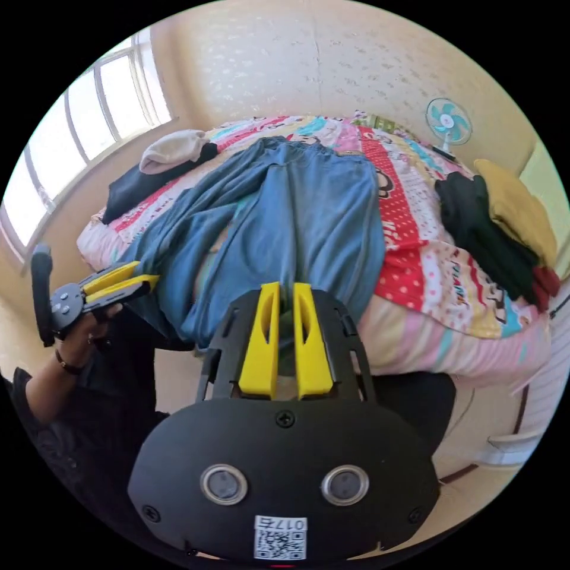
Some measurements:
the surface at (308, 412) z-depth	4.8 cm
camera-to-surface at (382, 167) distance	38.7 cm
the surface at (205, 151) depth	49.7 cm
the surface at (193, 165) depth from viewpoint	49.1 cm
the surface at (291, 417) range from camera	4.7 cm
